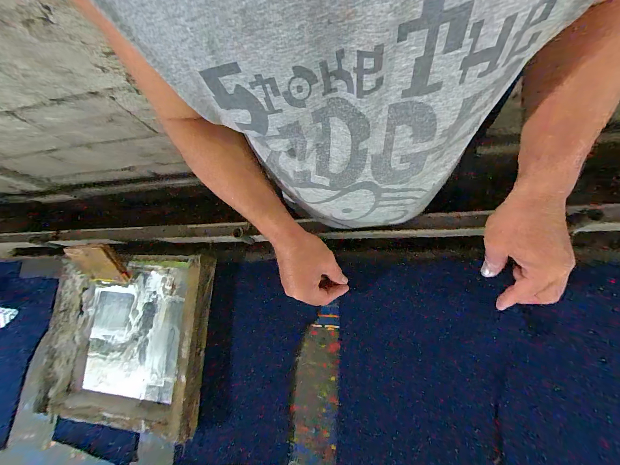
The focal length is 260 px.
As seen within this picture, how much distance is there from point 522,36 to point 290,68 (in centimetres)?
18.3

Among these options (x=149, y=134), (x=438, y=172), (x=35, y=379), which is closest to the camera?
(x=438, y=172)

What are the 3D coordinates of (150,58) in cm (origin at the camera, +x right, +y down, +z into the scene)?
(-14.3, -15.6, 23.4)

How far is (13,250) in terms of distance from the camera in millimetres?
733

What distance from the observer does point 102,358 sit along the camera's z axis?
526 mm

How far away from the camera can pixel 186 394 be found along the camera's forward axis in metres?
0.42

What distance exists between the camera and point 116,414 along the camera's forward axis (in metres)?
0.46

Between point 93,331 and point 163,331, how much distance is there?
0.595 feet

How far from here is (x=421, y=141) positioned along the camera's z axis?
0.27 metres

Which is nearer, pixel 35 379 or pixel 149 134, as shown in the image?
pixel 35 379

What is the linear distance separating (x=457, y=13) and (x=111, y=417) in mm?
705

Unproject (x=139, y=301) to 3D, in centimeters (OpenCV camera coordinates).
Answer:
(-34.8, 14.0, 53.0)

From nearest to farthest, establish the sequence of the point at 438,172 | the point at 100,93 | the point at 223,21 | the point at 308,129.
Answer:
the point at 223,21 < the point at 308,129 < the point at 438,172 < the point at 100,93

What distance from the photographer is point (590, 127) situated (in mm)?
274

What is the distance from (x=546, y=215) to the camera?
11.14 inches

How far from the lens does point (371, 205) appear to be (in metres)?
0.35

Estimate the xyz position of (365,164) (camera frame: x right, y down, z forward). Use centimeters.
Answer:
(6.3, -7.8, 29.8)

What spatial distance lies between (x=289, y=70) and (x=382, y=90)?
8.1 centimetres

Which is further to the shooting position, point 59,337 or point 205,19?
point 59,337

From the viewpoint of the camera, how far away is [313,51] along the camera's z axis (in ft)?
0.66

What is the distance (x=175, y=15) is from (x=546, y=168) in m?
0.37

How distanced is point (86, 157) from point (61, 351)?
801mm

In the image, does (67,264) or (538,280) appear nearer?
(538,280)
